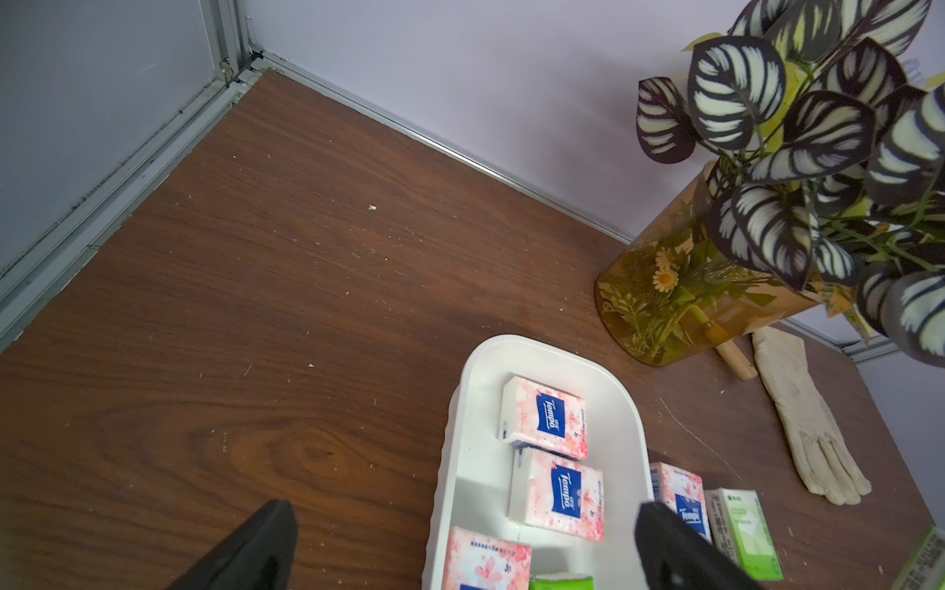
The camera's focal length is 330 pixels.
[INFO] offset from gripper axis to the pink packet at (490,564): Right: 1.0 cm, down: 12.4 cm.
[INFO] the white oblong plastic storage box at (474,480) distance to camera: 26.8 cm.
[INFO] fingertips to the pink packet at (490,564) along approach axis: 5.4 cm.
[INFO] fingertip-to-white oblong plastic storage box lateral offset: Right: 0.1 cm.
